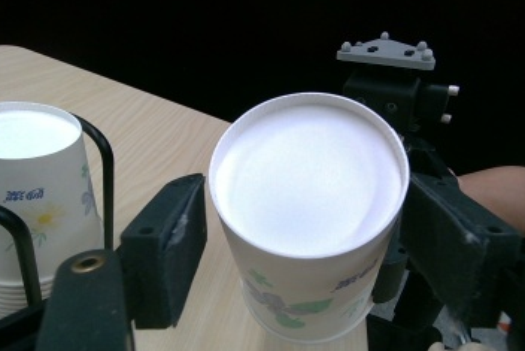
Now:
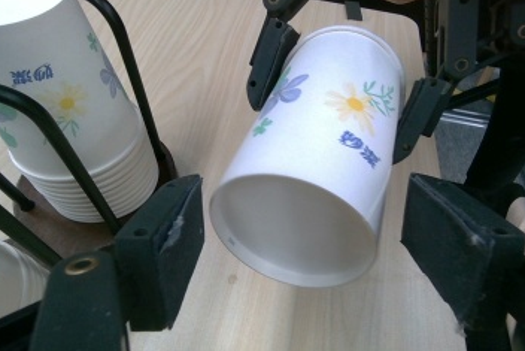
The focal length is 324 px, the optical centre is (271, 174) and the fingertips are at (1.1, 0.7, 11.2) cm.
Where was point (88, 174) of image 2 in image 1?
[39, 281]
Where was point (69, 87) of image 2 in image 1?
[52, 206]
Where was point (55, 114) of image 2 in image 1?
[31, 226]
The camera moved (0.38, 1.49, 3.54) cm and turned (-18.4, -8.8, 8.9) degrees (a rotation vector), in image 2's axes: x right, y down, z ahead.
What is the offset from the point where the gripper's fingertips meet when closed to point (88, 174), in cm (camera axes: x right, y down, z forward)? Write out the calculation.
In image 1: (39, 281)
Lens distortion: small
With the camera's turn undone = (39, 281) rotated by (18.4, 8.8, -8.9) degrees = (127, 195)
Parallax in x = 127 - 88 = 39 px
Pixels from centre = 127 - 271 = -144 px
Depth = (focal length * move right - pixels from centre * move ahead) / parallax = (324 * 0.38 - (-144) * 3.54) / 39 = (123.12 - (-509.76)) / 39 = 632.88 / 39 = 16.2 cm
Right of the camera = (x - centre x) * depth / focal length = (88 - 271) * 16.2 / 324 = -9.2 cm
Down from the camera = (y - centre y) * depth / focal length = (174 - 174) * 16.2 / 324 = 0.0 cm
From the fingertips = (right, down, depth) - fingertips = (-9.2, 0.0, 16.2) - (1.1, 0.7, 11.2) = (-10.3, -0.7, 5.0) cm
Between the fingers? no
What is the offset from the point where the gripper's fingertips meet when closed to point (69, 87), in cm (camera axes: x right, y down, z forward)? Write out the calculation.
In image 1: (52, 206)
Lens distortion: small
With the camera's turn undone = (52, 206) rotated by (18.4, 8.8, -8.9) degrees = (116, 130)
Parallax in x = 116 - 69 = 47 px
Pixels from centre = 116 - 271 = -155 px
Depth = (focal length * move right - pixels from centre * move ahead) / parallax = (324 * 0.38 - (-155) * 3.54) / 47 = (123.12 - (-548.7)) / 47 = 671.82 / 47 = 14.3 cm
Right of the camera = (x - centre x) * depth / focal length = (69 - 271) * 14.3 / 324 = -8.9 cm
Down from the camera = (y - centre y) * depth / focal length = (87 - 174) * 14.3 / 324 = -3.8 cm
From the fingertips = (right, down, depth) - fingertips = (-8.9, -3.8, 14.3) - (1.1, 0.7, 11.2) = (-10.0, -4.5, 3.1) cm
Between the fingers? no
